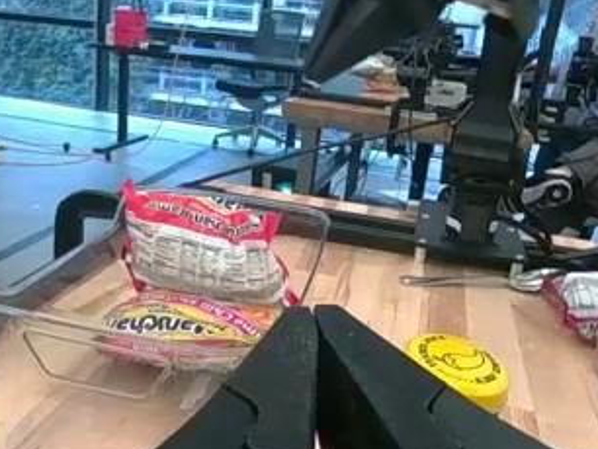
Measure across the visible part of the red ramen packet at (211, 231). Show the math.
True span ≈ 7.6 cm
Edges: (203, 296), (216, 195)
Span in the image = √((216 - 203)² + (296 - 195)²) = 102 px
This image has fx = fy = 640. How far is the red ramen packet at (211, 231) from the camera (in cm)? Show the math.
Distance from the camera = focal length · true span / span in the image = 640 · 7.6 / 102 = 47.7 cm
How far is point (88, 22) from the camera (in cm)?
490.7
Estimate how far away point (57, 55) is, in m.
5.068
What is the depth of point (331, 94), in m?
2.239
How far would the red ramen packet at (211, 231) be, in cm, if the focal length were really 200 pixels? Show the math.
Distance from the camera = focal length · true span / span in the image = 200 · 7.6 / 102 = 14.9 cm
